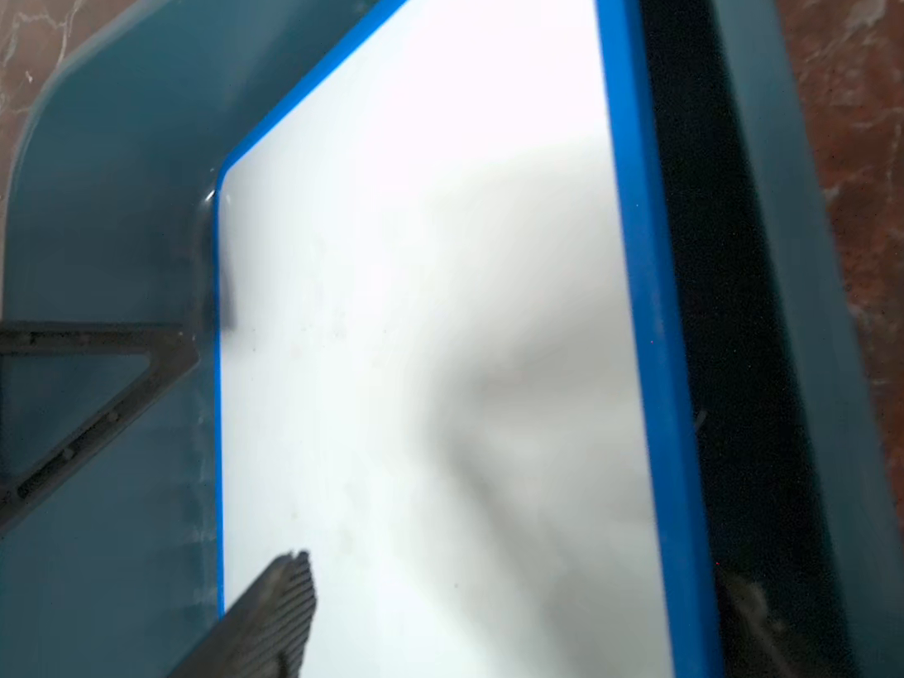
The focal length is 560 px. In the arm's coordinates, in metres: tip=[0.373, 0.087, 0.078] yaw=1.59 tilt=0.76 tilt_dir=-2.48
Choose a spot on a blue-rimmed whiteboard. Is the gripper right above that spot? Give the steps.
Blue-rimmed whiteboard: at (456, 397)
Going straight down, the gripper lands at: (549, 542)
Error right in the picture ≈ -0.026 m
Error up in the picture ≈ 0.024 m
Picture right, in the arm's axes = (cos(yaw), sin(yaw)) = (cos(1.59), sin(1.59)) = (-0.019, 1.000)
Picture up, in the arm's axes = (-sin(yaw), cos(yaw)) = (-1.000, -0.019)
Move = error right × picture right + error up × picture up = -0.026 × (-0.019, 1.000) + 0.024 × (-1.000, -0.019) = (-0.024, -0.026) m
Target = tip + move = (0.373, 0.087) + (-0.024, -0.026) = (0.349, 0.061) m
Distance to move = √((-0.024)² + (-0.026)²) = 0.035 m
Lined up (within 0.02 m)? 0.035 ≥ 0.02, so no
